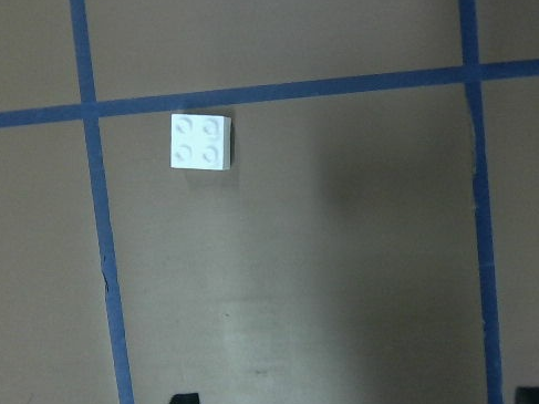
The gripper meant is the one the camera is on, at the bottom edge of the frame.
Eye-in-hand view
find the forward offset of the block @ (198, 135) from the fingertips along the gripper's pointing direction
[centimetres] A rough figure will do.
16

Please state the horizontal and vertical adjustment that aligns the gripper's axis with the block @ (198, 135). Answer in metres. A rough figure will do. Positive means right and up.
-0.08, 0.09

